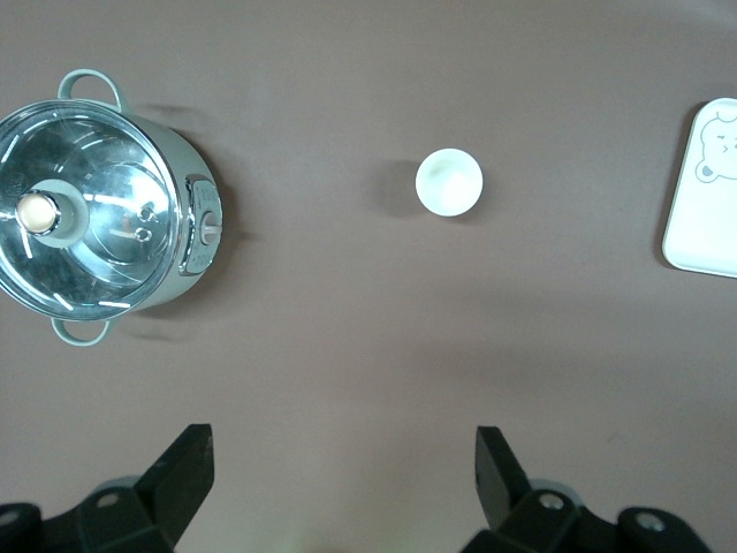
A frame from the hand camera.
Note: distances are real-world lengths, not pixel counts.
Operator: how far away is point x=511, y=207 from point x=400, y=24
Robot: My estimate is 28 centimetres.
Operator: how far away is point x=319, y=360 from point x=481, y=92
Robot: My estimate is 43 centimetres.
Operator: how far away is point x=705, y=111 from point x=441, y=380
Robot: My estimate is 49 centimetres.
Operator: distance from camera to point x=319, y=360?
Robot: Its depth is about 64 centimetres.
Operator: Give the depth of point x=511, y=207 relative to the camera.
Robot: I'd estimate 60 centimetres.
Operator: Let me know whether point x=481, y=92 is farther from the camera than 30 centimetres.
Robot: yep
